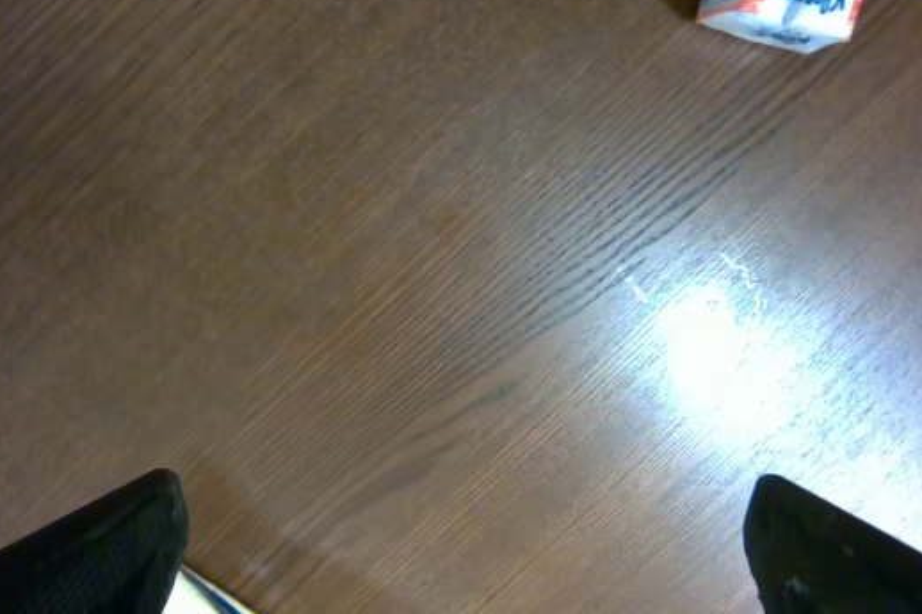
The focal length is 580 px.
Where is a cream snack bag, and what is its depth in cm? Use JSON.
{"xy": [782, 9], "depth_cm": 20.4}
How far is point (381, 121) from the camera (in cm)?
21.5
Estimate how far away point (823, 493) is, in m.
0.30
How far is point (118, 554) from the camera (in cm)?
7.7
